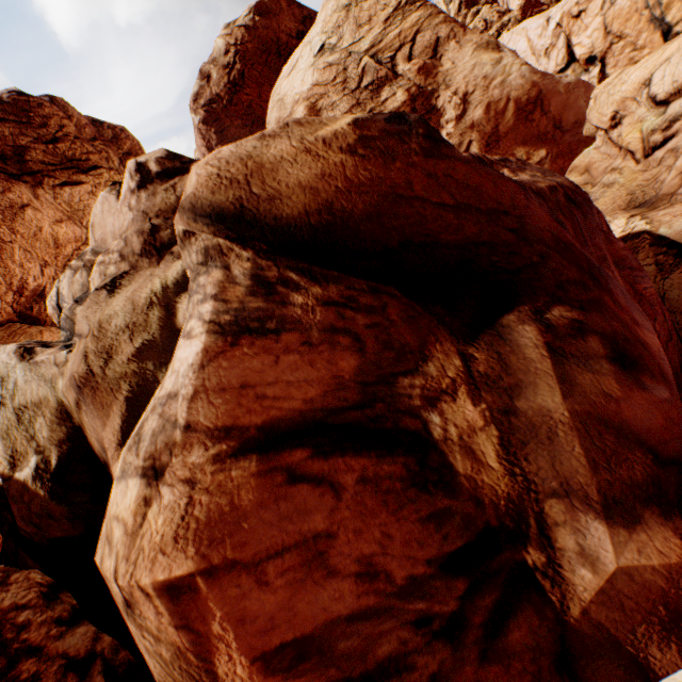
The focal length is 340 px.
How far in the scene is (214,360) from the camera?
4.11 m

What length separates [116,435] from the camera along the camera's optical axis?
5.73 m

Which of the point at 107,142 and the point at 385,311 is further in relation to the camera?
the point at 107,142

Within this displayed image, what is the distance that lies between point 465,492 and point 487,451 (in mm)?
591

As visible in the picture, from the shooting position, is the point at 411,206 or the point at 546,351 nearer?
the point at 546,351

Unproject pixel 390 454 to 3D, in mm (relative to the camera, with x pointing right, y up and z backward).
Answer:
(627, -1435, -4312)

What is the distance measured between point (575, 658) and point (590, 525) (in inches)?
55.4

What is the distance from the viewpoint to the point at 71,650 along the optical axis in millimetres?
5629

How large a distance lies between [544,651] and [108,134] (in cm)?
3839

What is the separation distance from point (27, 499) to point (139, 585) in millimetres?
5732

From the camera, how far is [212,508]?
3.20 metres

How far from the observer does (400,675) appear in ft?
10.7

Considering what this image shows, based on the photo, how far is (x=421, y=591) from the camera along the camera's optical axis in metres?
3.58

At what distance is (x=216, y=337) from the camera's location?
427 cm

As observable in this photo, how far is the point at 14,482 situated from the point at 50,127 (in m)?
28.0

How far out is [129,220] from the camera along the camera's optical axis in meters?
8.28

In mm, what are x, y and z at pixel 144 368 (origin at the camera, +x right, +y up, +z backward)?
(-3306, -457, -5734)

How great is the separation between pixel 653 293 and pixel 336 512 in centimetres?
1201

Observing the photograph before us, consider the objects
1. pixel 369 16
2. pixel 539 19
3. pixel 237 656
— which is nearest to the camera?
pixel 237 656

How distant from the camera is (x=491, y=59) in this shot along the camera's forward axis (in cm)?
2573

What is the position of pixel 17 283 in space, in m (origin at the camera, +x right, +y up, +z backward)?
(-19.29, 3.40, -20.34)

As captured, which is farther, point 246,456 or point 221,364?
point 221,364

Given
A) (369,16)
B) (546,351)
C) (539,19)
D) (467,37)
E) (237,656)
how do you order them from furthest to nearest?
(539,19) → (369,16) → (467,37) → (546,351) → (237,656)
